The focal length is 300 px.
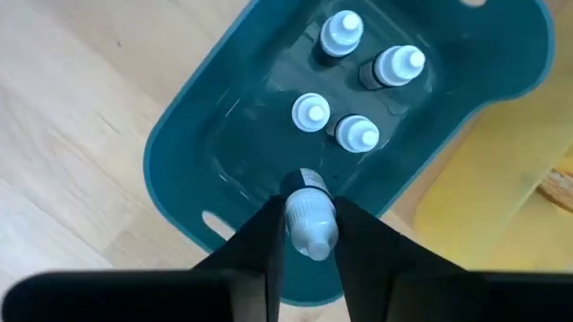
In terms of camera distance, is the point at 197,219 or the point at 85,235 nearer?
the point at 197,219

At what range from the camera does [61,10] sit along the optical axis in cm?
15.7

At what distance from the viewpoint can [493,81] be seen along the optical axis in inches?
5.17

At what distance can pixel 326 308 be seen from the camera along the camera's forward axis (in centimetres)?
19.4

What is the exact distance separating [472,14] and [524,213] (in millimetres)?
127

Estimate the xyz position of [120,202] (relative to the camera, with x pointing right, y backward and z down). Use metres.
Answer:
(-0.099, -0.176, 0.025)

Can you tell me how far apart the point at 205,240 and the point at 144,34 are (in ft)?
0.386

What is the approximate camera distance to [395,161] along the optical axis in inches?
6.29

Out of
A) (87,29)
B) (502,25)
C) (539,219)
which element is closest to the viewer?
(502,25)

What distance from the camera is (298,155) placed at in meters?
0.174

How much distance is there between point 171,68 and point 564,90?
0.613 ft

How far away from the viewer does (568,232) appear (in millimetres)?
181

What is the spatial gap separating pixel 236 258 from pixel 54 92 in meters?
0.167

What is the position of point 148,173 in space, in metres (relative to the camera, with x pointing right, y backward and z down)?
(-0.053, -0.113, 0.005)

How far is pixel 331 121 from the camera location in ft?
0.551

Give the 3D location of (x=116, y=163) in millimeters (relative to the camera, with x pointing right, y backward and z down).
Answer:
(-99, -172, 1)

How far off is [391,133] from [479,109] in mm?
46

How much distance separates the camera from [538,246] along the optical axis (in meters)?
0.183

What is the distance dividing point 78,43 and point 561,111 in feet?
0.766

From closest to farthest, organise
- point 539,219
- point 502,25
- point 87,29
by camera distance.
1. point 502,25
2. point 87,29
3. point 539,219

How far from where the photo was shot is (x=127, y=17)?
159mm

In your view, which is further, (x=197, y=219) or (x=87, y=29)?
(x=87, y=29)

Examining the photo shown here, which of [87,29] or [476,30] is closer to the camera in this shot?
[476,30]
